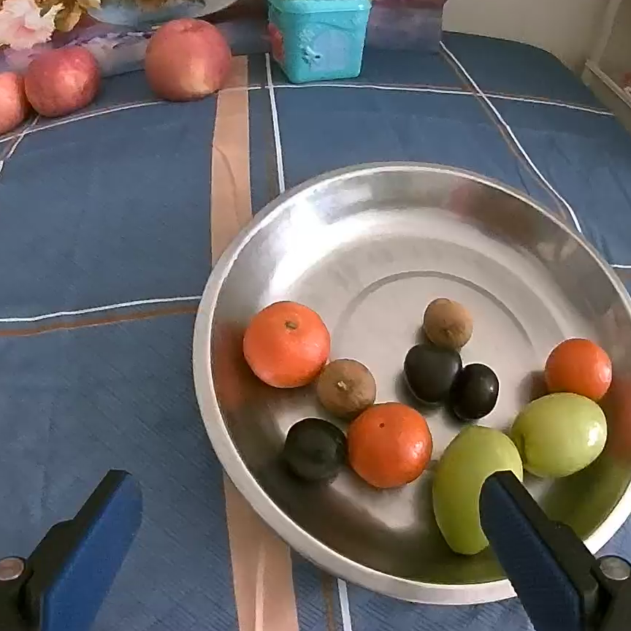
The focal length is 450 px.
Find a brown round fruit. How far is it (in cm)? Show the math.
Location: (344, 382)
Edges: (325, 408), (366, 368)
Size in pixels = sqrt((366 - 325)**2 + (408 - 368)**2) = 57 px
Real size ~ 2.6 cm
Depth = focal length * real size / size in pixels = 450 * 2.6 / 57 = 20.5 cm
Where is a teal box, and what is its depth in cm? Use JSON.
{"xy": [315, 33], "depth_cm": 32.0}
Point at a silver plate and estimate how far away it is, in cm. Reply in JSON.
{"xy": [364, 244], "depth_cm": 26.6}
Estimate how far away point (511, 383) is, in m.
0.228
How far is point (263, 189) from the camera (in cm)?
28.4
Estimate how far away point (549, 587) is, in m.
0.068
